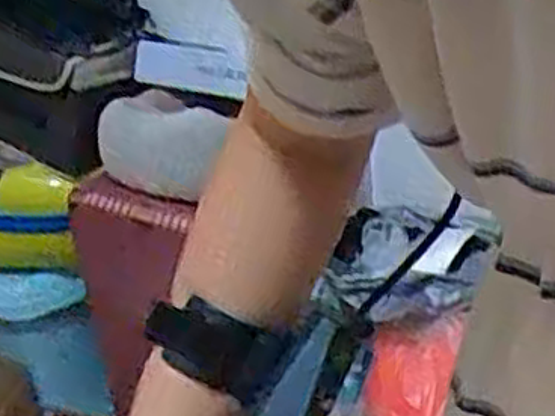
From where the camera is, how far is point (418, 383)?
116.7 centimetres

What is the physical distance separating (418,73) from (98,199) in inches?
46.63

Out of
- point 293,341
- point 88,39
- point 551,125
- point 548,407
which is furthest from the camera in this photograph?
point 88,39

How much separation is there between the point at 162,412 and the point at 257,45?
19.1cm

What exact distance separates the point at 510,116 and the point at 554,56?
28mm

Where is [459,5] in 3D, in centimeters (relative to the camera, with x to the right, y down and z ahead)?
(4.8, -5.3, 25.9)

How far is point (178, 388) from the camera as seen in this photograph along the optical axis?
48.8 centimetres

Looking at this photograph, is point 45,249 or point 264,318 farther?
point 45,249

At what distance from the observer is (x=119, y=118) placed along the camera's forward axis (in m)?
1.445

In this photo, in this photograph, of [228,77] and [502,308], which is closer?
[502,308]

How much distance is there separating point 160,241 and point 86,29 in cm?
34.7

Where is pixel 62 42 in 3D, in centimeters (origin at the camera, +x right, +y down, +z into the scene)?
(-33.1, -25.3, 155.0)

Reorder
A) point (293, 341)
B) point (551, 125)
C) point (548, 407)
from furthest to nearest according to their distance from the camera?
point (293, 341) → point (548, 407) → point (551, 125)

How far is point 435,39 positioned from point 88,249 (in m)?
1.249

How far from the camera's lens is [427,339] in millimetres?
1183

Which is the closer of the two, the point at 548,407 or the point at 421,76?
the point at 421,76

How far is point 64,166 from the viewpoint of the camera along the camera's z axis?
4.867 ft

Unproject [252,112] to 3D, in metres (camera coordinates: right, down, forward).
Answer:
(-0.012, -0.046, 0.478)

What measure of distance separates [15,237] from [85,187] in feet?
0.632

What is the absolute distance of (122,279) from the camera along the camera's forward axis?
1.531 meters

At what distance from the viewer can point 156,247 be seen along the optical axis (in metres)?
1.557

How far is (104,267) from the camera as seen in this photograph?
1503 mm

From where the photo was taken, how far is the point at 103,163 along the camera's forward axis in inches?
55.84
